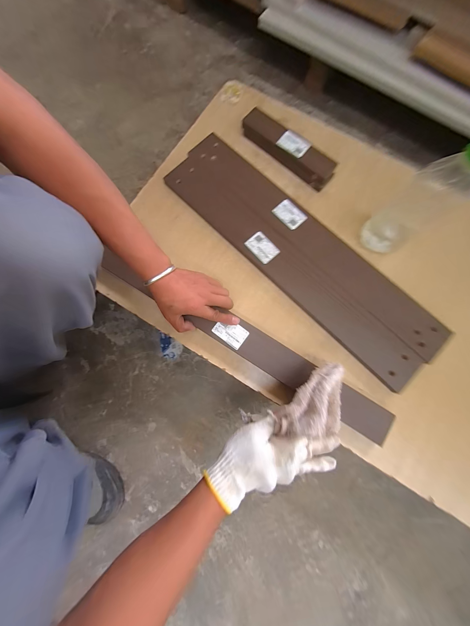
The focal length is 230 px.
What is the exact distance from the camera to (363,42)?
1.734 ft

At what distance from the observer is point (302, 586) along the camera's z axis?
448 mm

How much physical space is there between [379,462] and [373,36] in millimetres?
916

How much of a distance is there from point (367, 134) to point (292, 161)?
40.4 centimetres

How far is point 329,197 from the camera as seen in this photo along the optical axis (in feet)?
1.619

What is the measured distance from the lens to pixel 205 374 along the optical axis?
0.528m

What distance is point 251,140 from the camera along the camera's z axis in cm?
50.4

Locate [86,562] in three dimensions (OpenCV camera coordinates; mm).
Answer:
(-291, 488, 441)

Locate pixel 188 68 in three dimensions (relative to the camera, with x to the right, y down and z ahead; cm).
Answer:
(-13.9, -73.8, 68.0)

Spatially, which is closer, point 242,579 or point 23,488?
point 23,488

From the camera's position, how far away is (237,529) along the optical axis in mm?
473

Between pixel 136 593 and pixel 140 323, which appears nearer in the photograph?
pixel 136 593

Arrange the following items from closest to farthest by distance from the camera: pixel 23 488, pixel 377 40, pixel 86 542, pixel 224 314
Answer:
1. pixel 23 488
2. pixel 224 314
3. pixel 86 542
4. pixel 377 40

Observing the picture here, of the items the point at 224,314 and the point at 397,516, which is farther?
the point at 397,516

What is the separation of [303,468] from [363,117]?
2.952ft

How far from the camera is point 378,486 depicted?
48.5 centimetres

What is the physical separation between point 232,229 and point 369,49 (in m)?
0.551

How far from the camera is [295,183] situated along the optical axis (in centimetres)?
49.7

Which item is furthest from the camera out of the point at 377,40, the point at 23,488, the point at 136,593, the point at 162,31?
the point at 162,31

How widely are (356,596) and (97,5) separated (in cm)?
166.9

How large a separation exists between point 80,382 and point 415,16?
3.631ft

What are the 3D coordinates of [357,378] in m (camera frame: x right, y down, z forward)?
(0.230, 0.123, 0.422)

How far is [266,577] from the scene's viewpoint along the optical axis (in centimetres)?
45.4
